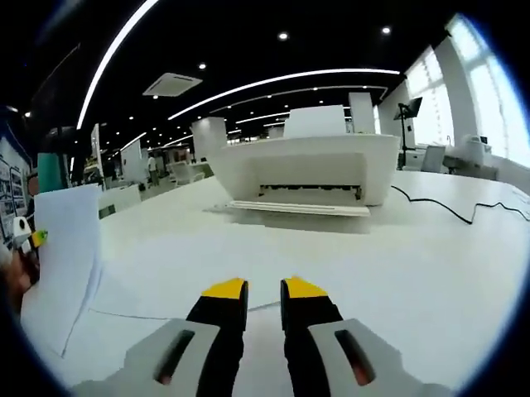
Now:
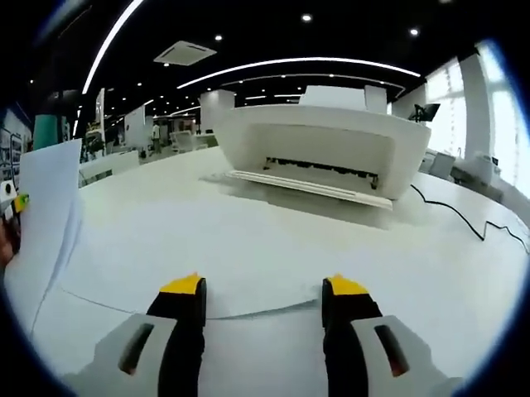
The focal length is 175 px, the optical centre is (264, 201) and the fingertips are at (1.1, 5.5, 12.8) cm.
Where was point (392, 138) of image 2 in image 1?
[364, 154]
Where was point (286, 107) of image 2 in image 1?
[272, 141]
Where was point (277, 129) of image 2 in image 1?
[266, 161]
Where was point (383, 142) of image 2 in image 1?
[359, 158]
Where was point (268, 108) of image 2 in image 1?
[257, 144]
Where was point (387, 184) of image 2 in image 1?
[366, 193]
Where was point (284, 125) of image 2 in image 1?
[270, 156]
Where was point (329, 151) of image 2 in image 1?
[313, 173]
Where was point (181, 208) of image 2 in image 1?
[191, 237]
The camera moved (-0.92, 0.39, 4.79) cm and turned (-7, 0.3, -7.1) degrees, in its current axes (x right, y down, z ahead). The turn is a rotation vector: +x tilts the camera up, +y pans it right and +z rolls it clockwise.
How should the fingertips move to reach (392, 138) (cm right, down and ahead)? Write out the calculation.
Same point in image 1: (364, 154)
Lens distortion: too large to triangulate
Depth by eye: about 19.4 cm
Right of the camera: about 18.8 cm
Down from the camera: about -9.2 cm
Offset = (right, down, depth) - fingertips = (18.8, -9.2, 19.4) - (1.1, 5.5, 12.8) = (17.7, -14.7, 6.6) cm
Would closing now pinch that exact spot? no
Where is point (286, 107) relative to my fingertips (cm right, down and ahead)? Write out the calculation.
Same point in image 1: (272, 141)
Lens distortion: too large to triangulate
Depth by eye: about 24.2 cm
Right of the camera: about 3.5 cm
Down from the camera: about -14.7 cm
Offset = (right, down, depth) - fingertips = (3.5, -14.7, 24.2) - (1.1, 5.5, 12.8) = (2.4, -20.2, 11.4) cm
Would closing now pinch that exact spot? no
